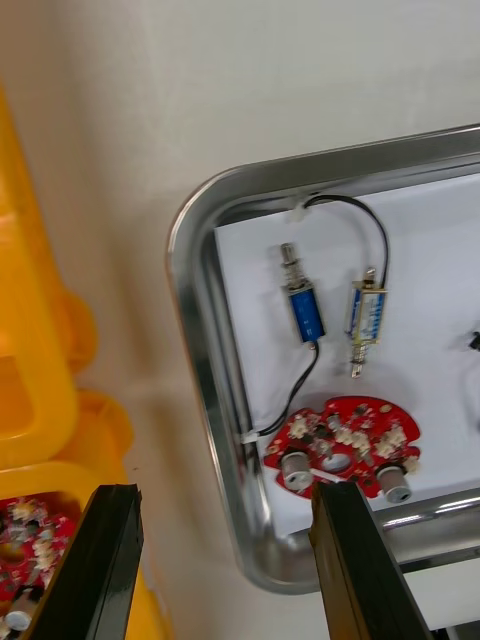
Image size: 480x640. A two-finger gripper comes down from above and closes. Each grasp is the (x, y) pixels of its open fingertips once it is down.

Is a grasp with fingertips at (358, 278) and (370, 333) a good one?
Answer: No

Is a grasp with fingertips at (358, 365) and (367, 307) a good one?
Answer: No

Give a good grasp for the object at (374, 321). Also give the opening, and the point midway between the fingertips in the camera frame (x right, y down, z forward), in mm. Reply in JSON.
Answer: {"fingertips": [[335, 322], [390, 310]], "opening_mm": 31, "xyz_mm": [72, 3, 212]}

